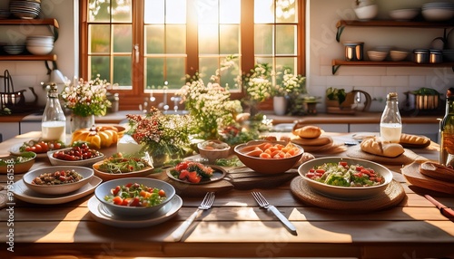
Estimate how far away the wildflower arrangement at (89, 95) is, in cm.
246.3
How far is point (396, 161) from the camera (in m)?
1.99
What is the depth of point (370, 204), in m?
1.39
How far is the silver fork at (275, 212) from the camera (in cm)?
134.7
